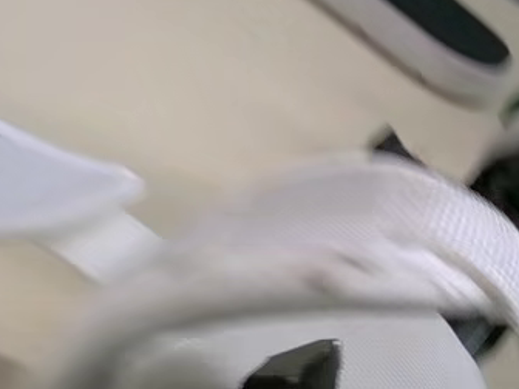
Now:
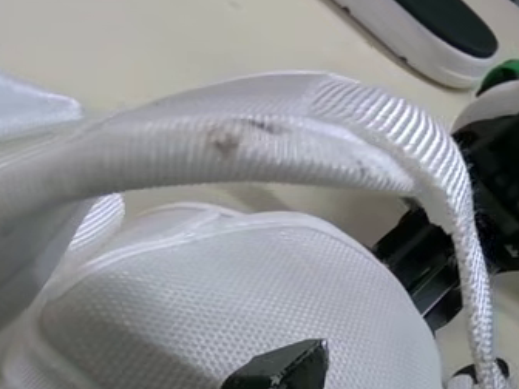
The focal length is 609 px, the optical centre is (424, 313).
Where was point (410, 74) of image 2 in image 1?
[427, 94]
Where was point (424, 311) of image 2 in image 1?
[472, 350]
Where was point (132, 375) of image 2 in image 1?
out of view
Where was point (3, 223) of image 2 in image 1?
[115, 338]
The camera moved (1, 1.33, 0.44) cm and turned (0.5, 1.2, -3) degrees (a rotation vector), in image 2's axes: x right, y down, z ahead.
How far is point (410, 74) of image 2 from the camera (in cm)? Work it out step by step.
Same point in image 1: (427, 94)
Lens distortion: small
Without the rotation = (427, 94) rotated by (-0.5, -1.2, 3) degrees = (426, 100)
Shift in y = 100 − 74 = 26 px
Pixels from centre = 100 − 313 = -213 px
Depth = (focal length × move down − pixels from centre × move ahead) / shift = (609 × 1.33 − (-213) × 0.44) / 26 = (809.97 − (-93.72)) / 26 = 903.69 / 26 = 34.8 cm
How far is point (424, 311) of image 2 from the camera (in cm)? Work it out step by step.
Same point in image 1: (472, 350)
Lens distortion: small
Without the rotation = (472, 350) rotated by (-0.5, -1.2, 3) degrees = (457, 357)
Shift in y = 357 − 311 = 46 px
Pixels from centre = 357 − 313 = 44 px
Depth = (focal length × move down − pixels from centre × move ahead) / shift = (609 × 1.33 − 44 × 0.44) / 46 = (809.97 − 19.36) / 46 = 790.61 / 46 = 17.2 cm
